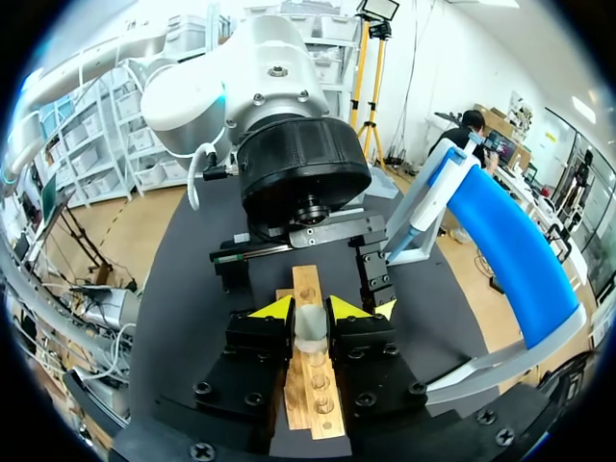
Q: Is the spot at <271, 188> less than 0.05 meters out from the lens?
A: No.
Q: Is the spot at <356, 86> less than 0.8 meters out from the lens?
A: No.
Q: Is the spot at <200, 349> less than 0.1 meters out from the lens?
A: No.
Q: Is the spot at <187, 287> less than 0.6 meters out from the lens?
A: Yes.
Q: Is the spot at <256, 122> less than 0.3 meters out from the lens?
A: Yes.
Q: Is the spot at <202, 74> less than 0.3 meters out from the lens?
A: Yes.
